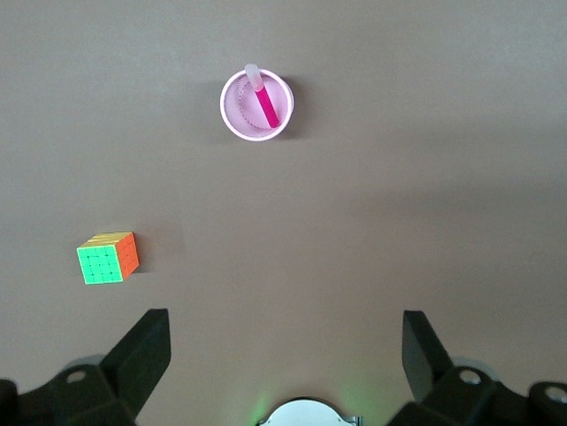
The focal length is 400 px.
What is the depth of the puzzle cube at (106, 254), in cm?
63.7
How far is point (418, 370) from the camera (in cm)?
13.0
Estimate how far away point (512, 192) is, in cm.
61.0
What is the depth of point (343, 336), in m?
0.67
